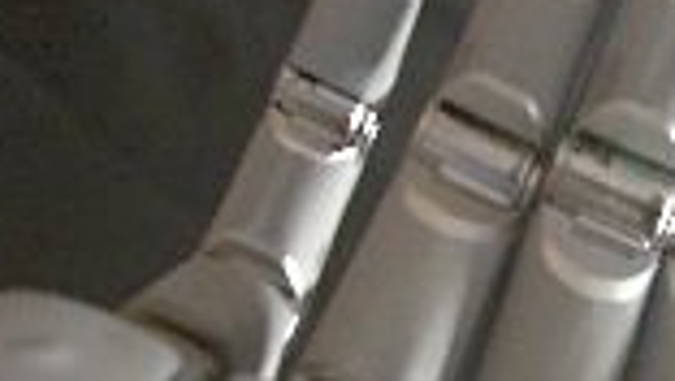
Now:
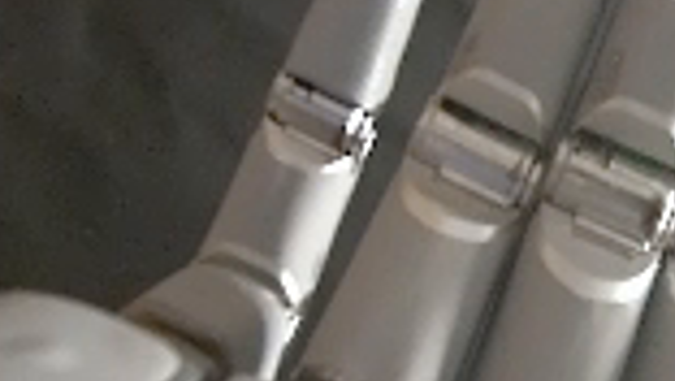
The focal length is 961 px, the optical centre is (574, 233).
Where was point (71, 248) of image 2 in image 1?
[182, 120]
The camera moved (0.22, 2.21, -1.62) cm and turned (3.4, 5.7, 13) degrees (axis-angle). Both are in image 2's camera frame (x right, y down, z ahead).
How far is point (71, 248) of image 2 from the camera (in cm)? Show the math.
In image 1: (182, 120)
Lens distortion: small, but non-square pixels can throw off triangulation
Depth by eye ≈ 57.2 cm
